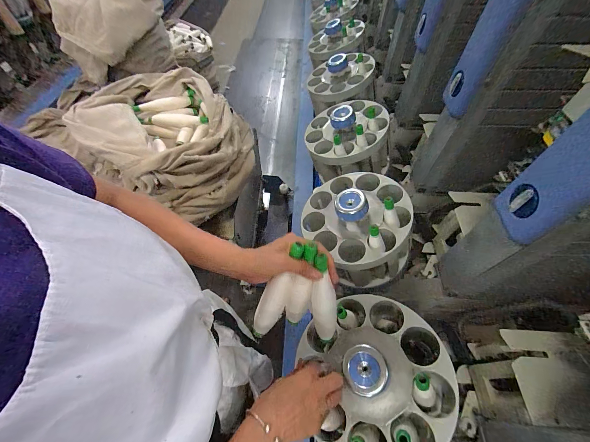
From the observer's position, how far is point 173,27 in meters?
1.68

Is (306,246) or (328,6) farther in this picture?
(328,6)

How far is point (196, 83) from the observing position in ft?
2.75

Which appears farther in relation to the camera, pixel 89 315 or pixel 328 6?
pixel 328 6

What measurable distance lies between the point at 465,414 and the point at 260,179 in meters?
1.23

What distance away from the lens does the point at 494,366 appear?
481 mm

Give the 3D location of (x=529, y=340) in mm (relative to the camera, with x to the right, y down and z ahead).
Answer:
(401, 204, 435)

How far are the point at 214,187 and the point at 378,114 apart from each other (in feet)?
1.72

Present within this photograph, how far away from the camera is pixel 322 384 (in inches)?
13.55

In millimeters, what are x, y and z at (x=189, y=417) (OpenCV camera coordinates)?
(-89, 166, 216)

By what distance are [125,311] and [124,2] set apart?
1523 millimetres

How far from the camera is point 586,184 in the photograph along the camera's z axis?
1.013 ft

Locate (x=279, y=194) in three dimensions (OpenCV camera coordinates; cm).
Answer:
(-8.9, -15.2, 143.9)

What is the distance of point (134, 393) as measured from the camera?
0.18m

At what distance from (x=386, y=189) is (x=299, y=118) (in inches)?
58.79

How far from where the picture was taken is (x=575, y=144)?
0.986 ft

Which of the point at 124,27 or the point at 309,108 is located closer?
the point at 124,27

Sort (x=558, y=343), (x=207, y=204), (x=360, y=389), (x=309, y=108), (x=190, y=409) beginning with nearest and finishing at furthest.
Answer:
(x=190, y=409), (x=360, y=389), (x=558, y=343), (x=207, y=204), (x=309, y=108)

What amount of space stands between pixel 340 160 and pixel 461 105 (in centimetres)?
30.4

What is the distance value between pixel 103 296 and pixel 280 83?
236.8cm

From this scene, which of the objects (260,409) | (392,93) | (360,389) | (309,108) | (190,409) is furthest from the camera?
(309,108)

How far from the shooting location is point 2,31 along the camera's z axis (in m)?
1.27

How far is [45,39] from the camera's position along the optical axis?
1478mm
